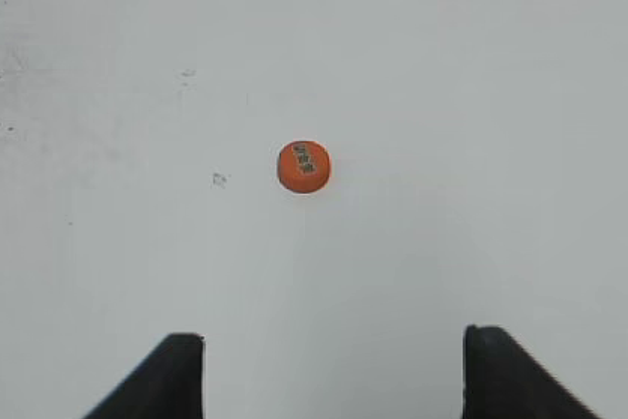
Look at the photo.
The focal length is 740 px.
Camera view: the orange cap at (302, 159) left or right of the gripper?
Going by the photo, left.
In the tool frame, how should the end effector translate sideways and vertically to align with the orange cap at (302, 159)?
Shift 0.014m left and 0.056m down.
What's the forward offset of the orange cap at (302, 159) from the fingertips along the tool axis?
About 0.284m along the axis.
